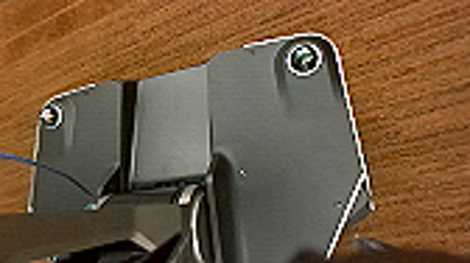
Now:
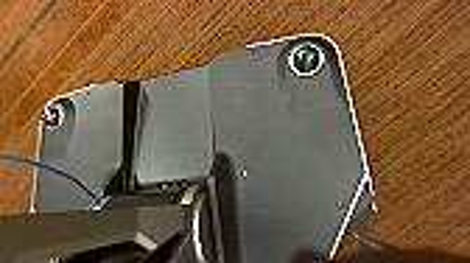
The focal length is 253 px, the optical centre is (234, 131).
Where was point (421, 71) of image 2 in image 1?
[453, 170]
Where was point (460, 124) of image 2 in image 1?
[462, 237]
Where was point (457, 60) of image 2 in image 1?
out of view
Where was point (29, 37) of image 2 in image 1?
out of view
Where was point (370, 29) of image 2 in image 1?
[425, 105]
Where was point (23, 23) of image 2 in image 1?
out of view
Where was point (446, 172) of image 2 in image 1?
out of view
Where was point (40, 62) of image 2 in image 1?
out of view
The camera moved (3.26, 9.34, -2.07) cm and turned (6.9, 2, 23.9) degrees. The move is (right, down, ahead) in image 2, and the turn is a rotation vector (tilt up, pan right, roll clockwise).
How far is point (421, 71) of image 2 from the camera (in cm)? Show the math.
Match in image 1: (453, 170)
Lens distortion: small
Corrected for the turn = (453, 170) rotated by (-6.9, -2, -23.9) degrees = (442, 110)
Disparity in y = 110 − 71 = 39 px
Pixels from centre = 110 − 131 = -21 px
Depth = (focal length × move down − pixels from centre × move ahead) ÷ disparity = (253 × 9.34 − (-21) × (-2.07)) ÷ 39 = (2363.02 − 43.47) ÷ 39 = 2319.55 ÷ 39 = 59.5 cm
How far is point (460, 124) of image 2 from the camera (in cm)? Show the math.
Match in image 1: (462, 237)
Lens distortion: small
Corrected for the turn = (462, 237) rotated by (-6.9, -2, -23.9) degrees = (483, 167)
Disparity in y = 167 − 124 = 43 px
Pixels from centre = 167 − 131 = 36 px
Depth = (focal length × move down − pixels from centre × move ahead) ÷ disparity = (253 × 9.34 − 36 × (-2.07)) ÷ 43 = (2363.02 − (-74.52)) ÷ 43 = 2437.54 ÷ 43 = 56.7 cm
